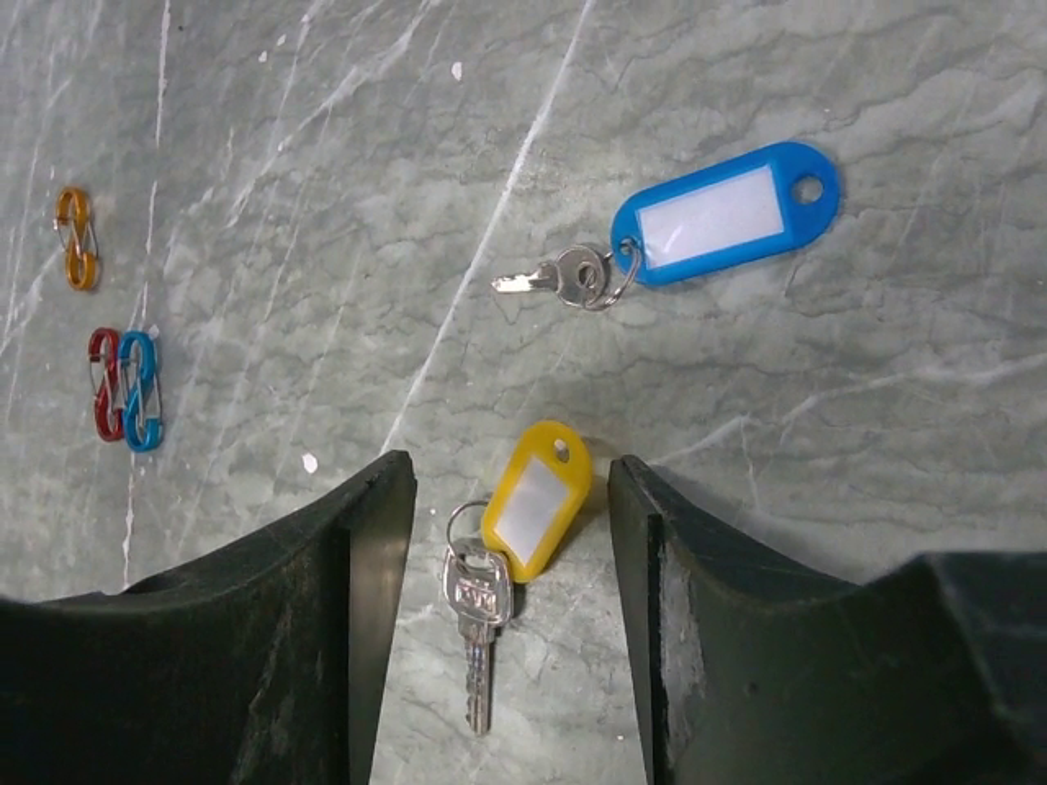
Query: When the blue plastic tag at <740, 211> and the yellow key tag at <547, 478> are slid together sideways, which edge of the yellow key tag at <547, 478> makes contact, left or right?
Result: right
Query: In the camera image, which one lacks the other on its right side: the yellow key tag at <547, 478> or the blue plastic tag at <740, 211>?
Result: the blue plastic tag
